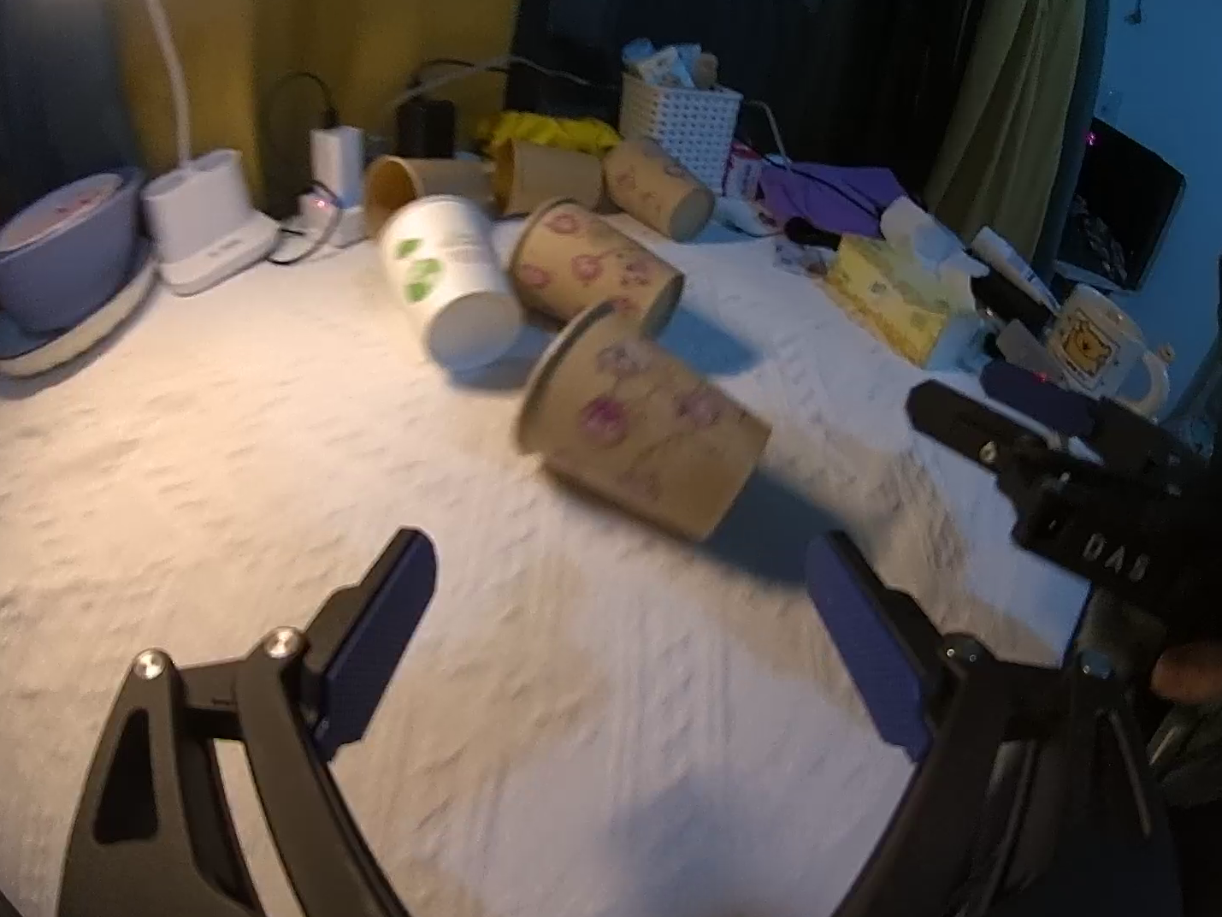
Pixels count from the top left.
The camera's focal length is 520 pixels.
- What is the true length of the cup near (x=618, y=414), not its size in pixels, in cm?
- approximately 8cm
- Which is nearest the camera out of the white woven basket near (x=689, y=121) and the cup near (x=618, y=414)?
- the cup
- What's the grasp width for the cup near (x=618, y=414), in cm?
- approximately 6cm
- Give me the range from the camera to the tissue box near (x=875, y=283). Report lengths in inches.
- approximately 14in
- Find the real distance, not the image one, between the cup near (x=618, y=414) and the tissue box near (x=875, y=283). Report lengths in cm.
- approximately 27cm
